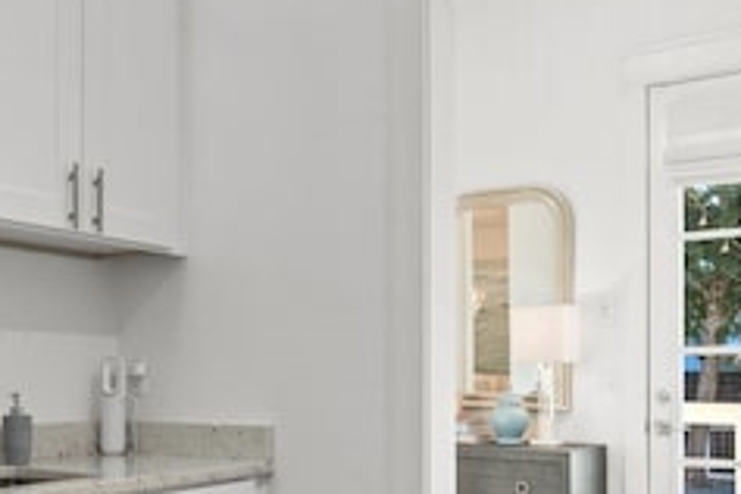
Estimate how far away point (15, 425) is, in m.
2.277
